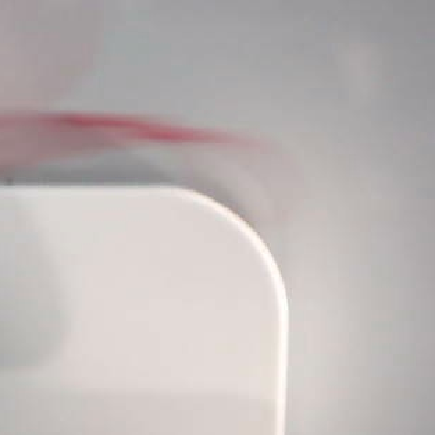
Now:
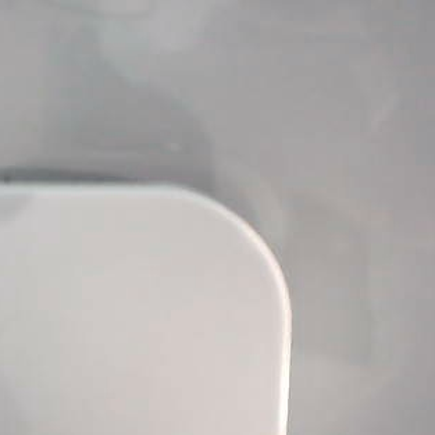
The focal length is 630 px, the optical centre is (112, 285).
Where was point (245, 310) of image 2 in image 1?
moved
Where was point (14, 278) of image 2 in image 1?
moved
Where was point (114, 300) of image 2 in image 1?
moved
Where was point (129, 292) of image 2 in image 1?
moved
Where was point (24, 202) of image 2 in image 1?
moved
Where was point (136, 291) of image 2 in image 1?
moved
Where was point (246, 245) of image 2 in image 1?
moved
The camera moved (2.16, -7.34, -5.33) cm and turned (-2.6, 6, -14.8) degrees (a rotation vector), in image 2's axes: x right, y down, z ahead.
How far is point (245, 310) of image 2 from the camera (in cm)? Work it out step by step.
Same point in image 1: it moved, so can't triangulate
Depth ≈ 7.7 cm
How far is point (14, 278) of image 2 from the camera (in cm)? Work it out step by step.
Same point in image 1: it moved, so can't triangulate
Depth ≈ 7.6 cm
